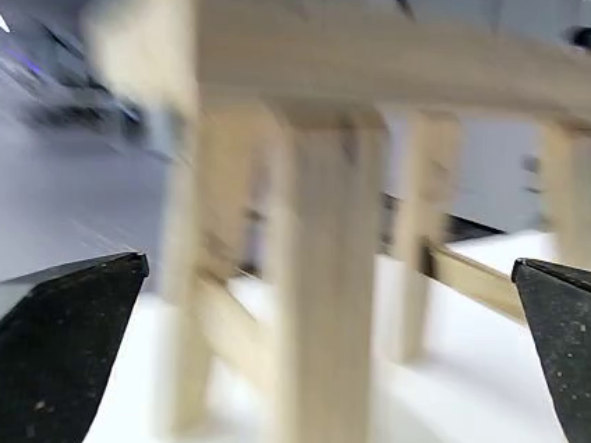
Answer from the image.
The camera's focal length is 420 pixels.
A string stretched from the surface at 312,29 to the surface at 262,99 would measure 1.8 cm.
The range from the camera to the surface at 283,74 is 8.8 cm.
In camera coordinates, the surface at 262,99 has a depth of 8.9 cm.
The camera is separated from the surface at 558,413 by 7.3 cm.
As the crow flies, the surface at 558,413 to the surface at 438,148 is 23.1 cm.
